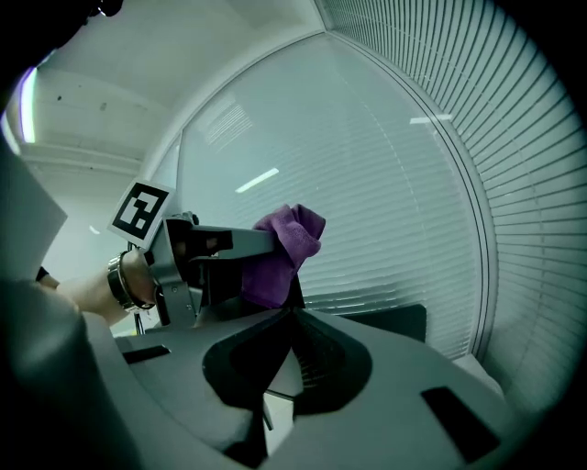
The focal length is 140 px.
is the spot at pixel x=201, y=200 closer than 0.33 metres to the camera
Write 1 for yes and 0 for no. 0
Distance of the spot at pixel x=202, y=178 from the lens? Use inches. 24.5 inches
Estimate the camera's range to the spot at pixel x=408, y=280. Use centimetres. 28.5 centimetres
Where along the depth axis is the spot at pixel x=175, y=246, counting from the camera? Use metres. 0.105 metres
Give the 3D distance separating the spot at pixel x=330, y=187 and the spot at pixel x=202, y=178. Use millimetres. 657 millimetres
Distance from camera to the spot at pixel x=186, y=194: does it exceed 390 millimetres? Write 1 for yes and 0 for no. 1
